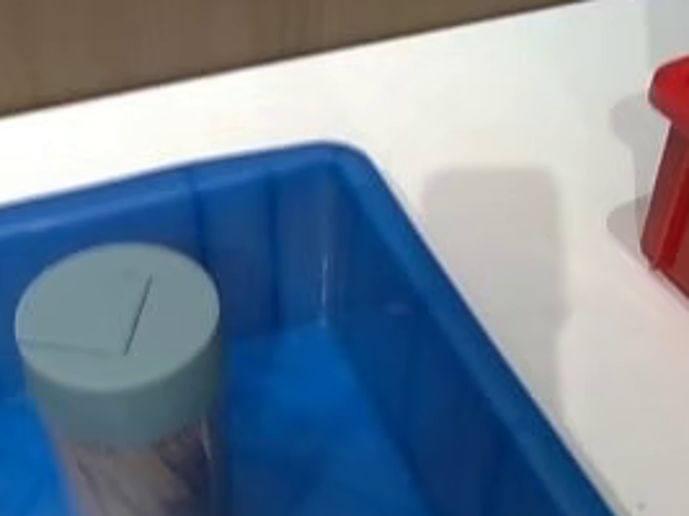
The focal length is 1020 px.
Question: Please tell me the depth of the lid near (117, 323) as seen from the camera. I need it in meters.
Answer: 0.228 meters

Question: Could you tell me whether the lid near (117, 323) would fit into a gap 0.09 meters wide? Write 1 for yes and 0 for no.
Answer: 1

